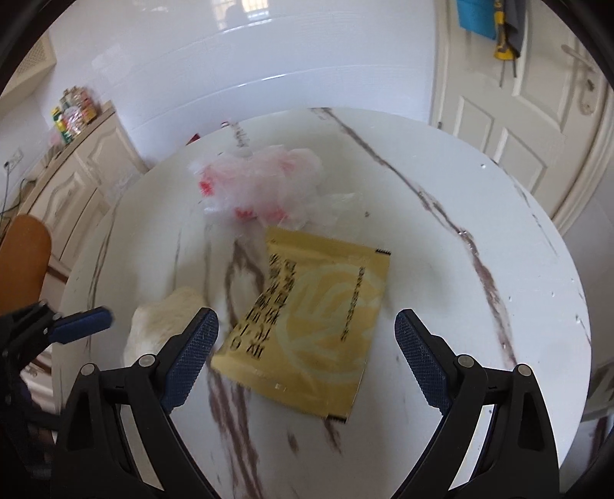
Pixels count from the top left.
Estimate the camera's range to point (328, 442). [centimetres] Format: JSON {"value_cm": 9.0}
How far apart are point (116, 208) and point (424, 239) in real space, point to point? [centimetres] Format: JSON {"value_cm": 37.0}
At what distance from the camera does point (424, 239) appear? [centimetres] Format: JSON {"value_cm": 15.3}
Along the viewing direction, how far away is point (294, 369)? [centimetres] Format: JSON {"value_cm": 11.0}
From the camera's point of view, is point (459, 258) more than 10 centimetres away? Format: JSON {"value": true}
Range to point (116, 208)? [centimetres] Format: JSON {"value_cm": 25.5}
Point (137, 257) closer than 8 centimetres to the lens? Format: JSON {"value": false}
